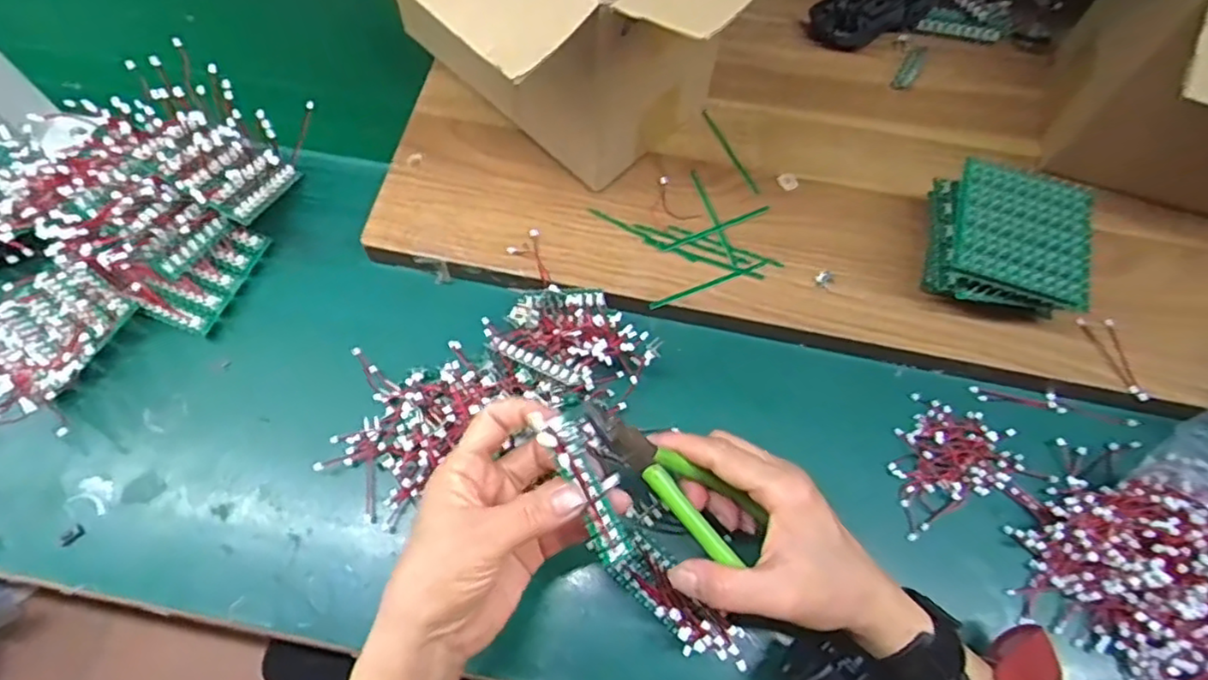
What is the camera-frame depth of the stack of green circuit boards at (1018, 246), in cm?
44.2
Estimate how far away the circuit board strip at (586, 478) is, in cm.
33.0
